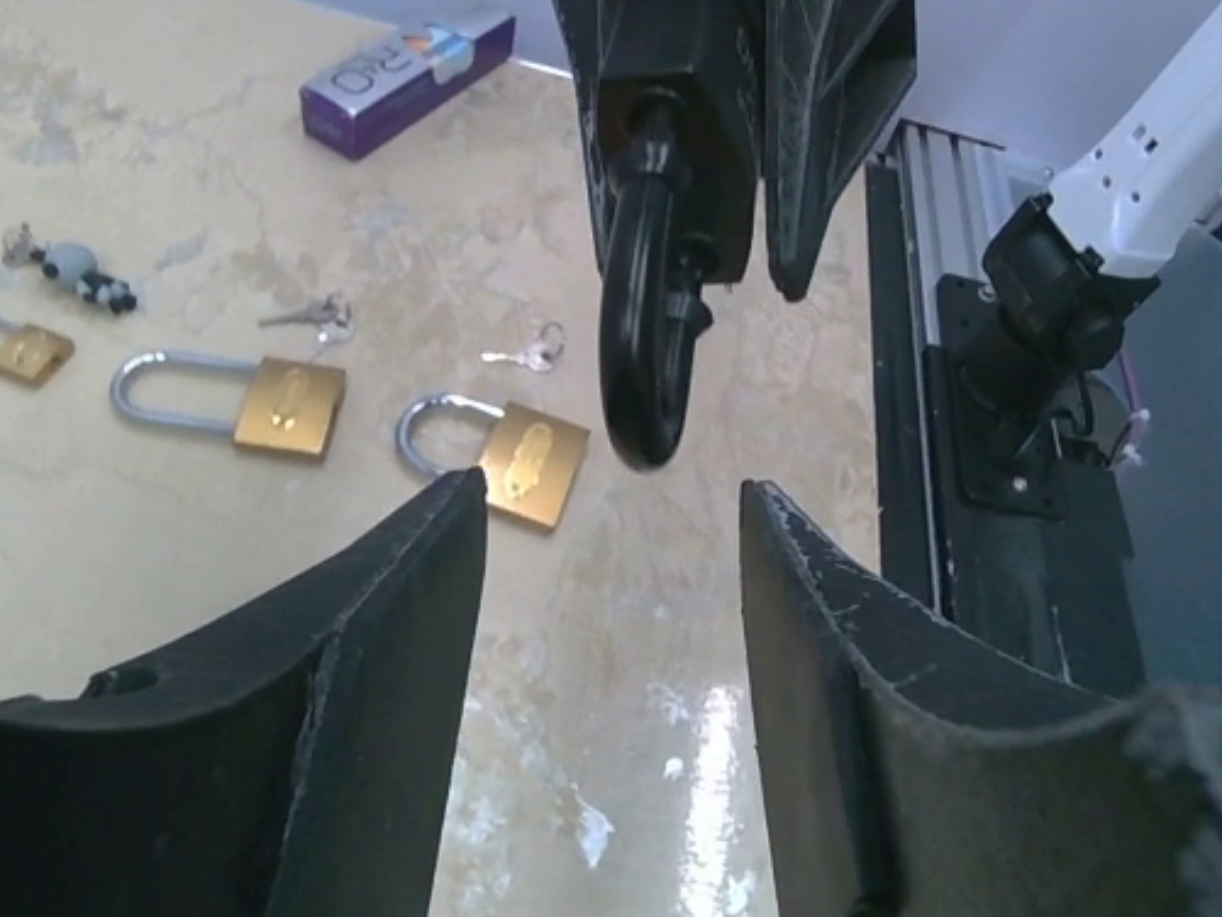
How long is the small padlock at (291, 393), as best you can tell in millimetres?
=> 119 millimetres.
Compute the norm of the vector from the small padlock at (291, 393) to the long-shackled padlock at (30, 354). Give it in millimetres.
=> 134 millimetres.
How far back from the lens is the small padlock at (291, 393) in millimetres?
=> 508 millimetres.
